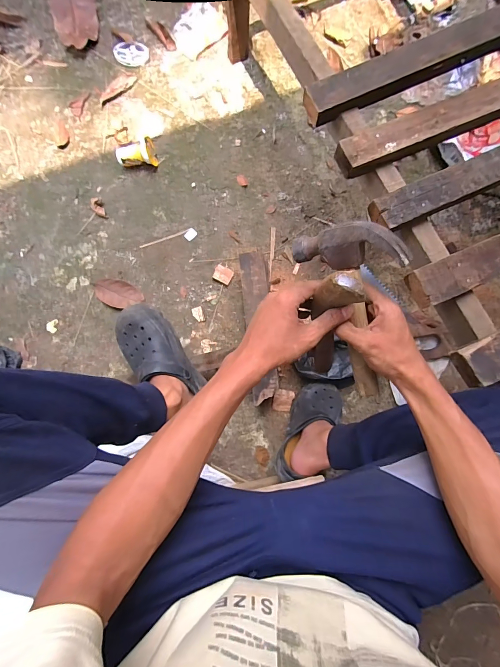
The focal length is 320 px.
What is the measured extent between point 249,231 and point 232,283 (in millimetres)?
152

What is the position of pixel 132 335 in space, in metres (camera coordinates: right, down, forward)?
(-0.234, 0.003, 0.638)

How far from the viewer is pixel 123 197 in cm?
87.9

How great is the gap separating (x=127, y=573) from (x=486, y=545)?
0.340 metres

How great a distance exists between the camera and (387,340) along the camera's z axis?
35.8cm

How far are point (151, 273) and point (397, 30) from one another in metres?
1.022

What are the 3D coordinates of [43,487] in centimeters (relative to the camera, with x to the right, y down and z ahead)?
(-19.1, 14.2, 29.7)

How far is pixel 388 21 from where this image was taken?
0.946m

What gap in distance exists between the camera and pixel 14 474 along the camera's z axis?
0.908 feet

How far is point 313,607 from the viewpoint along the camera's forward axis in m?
0.301

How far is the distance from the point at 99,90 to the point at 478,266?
3.512 feet

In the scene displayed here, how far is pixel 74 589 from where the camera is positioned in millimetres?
245

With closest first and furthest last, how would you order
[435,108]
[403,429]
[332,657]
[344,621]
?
[332,657], [344,621], [403,429], [435,108]

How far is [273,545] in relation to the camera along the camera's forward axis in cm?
35.7

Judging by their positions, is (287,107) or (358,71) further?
(287,107)

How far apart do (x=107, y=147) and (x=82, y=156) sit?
7.3 cm

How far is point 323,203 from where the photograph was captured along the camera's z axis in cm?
87.9

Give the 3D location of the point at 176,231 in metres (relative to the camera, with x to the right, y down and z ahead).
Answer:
(-0.202, -0.279, 0.876)

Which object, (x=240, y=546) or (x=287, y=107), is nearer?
(x=240, y=546)

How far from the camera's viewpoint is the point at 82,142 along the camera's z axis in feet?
2.932

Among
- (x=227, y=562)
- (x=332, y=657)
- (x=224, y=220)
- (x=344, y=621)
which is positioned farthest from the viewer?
(x=224, y=220)

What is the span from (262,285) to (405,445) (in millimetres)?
446

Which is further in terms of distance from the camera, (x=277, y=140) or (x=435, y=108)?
(x=277, y=140)
